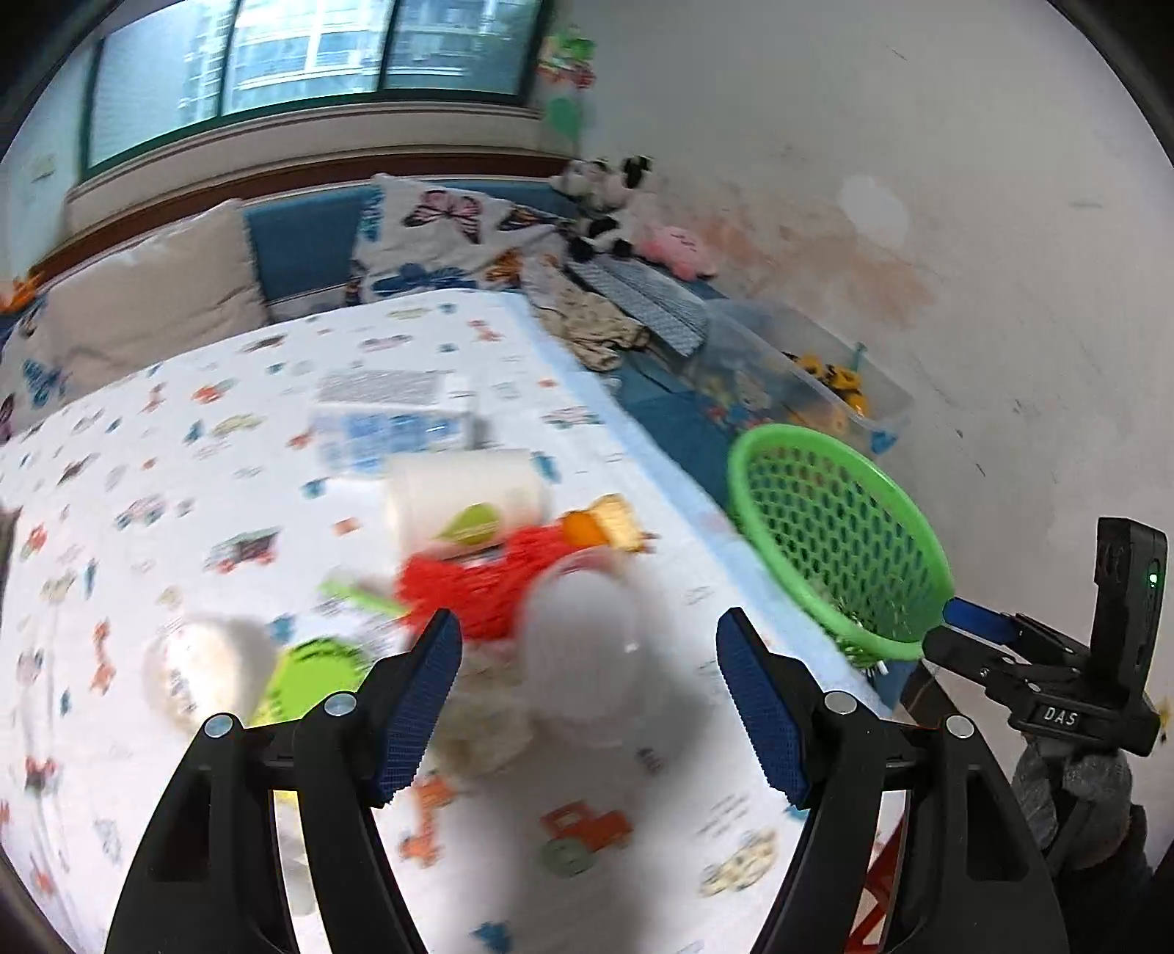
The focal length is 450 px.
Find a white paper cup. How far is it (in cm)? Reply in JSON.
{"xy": [463, 500], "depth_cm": 22.3}
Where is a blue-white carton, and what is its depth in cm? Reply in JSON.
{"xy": [389, 433], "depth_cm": 26.1}
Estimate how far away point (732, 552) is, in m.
0.305
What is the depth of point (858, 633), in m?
0.258
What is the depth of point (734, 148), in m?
0.899
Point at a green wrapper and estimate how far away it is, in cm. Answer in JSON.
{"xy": [315, 674], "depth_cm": 15.3}
